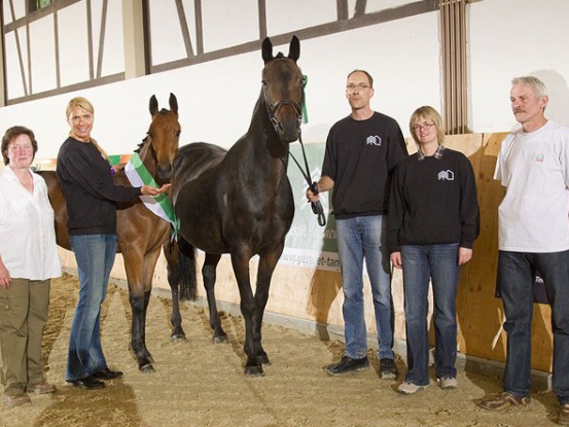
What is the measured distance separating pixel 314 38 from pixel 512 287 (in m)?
3.11

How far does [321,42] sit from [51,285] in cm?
478

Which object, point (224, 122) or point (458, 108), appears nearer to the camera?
point (458, 108)

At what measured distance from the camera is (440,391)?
3.30 metres

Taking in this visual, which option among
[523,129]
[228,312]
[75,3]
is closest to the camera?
[523,129]

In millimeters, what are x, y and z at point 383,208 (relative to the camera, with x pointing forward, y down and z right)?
(3444, -33, 627)

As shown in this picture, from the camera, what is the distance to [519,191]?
280 centimetres

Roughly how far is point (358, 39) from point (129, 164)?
225 cm

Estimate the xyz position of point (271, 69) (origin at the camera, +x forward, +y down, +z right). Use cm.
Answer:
(329, -88, -8)

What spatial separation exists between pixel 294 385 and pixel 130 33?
5.69 metres

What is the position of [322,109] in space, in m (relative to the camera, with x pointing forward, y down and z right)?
(5.03, -0.97, 0.35)

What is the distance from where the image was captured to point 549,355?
3.34 m

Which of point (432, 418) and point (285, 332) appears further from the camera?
point (285, 332)

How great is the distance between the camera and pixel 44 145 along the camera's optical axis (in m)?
9.50

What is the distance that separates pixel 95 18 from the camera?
8457 millimetres

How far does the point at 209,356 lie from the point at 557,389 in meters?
2.45

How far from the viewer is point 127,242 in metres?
3.77

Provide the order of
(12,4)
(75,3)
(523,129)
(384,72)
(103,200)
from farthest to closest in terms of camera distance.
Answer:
1. (12,4)
2. (75,3)
3. (384,72)
4. (103,200)
5. (523,129)

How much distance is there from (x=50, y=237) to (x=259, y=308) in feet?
4.77

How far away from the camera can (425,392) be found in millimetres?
3291

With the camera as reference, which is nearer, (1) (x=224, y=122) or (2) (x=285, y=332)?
(2) (x=285, y=332)

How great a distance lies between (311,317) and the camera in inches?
190

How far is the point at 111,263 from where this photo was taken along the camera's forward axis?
353 cm
